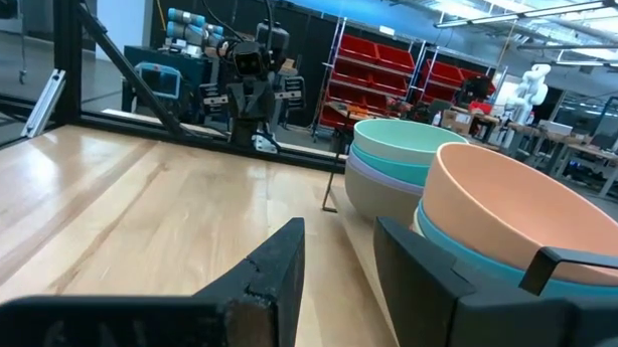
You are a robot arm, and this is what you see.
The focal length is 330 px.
[request] Need to know the nearer one: pixel (x=484, y=189) or pixel (x=582, y=7).
[reply] pixel (x=484, y=189)
[request] Nearer to camera: pixel (x=400, y=314), or pixel (x=212, y=253)?
[reply] pixel (x=400, y=314)
[request] Can you see whether pixel (x=101, y=65) or pixel (x=589, y=330) is farther from the camera?
[reply] pixel (x=101, y=65)
[request] Let me know the depth of pixel (x=124, y=152). Answer in cm. Number only.
[reply] 60.9
